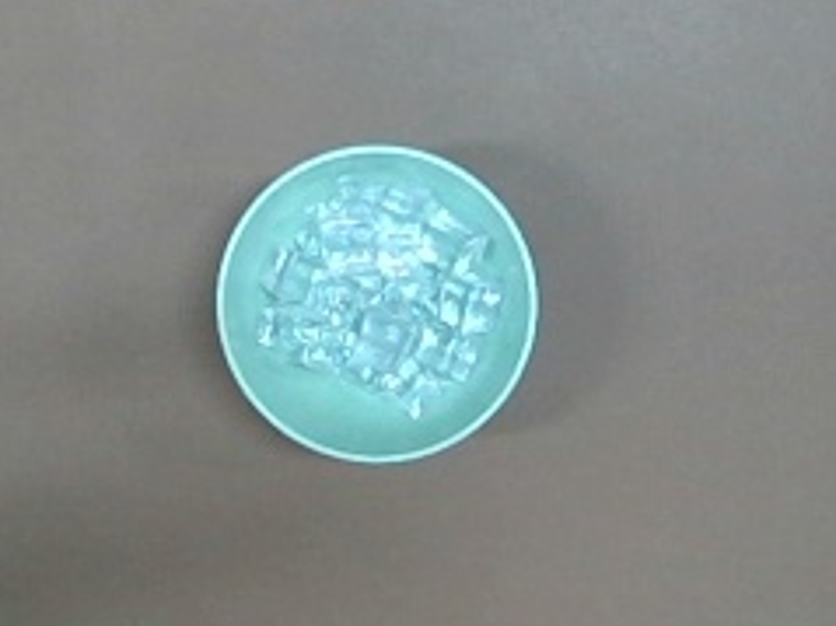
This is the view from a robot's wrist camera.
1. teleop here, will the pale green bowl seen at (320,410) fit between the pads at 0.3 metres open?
Yes.
